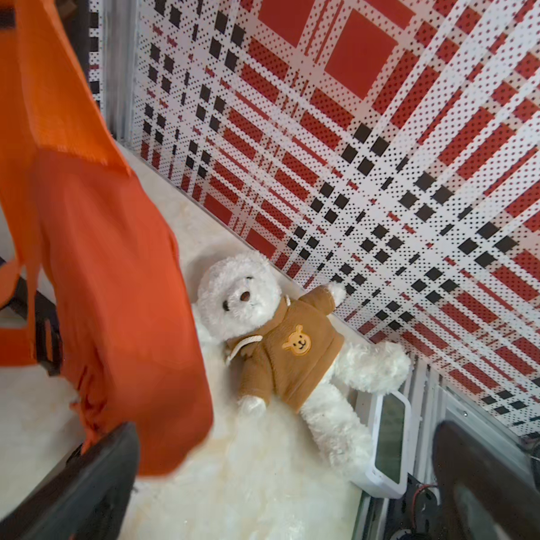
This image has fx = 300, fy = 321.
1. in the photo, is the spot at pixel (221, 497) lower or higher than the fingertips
lower
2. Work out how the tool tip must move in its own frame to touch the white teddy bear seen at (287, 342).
right: 0.4 centimetres, down: 17.6 centimetres, forward: 25.4 centimetres
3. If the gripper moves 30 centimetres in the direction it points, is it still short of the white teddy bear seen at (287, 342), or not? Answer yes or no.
no
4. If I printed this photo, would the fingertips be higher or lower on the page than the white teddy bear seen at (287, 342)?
lower
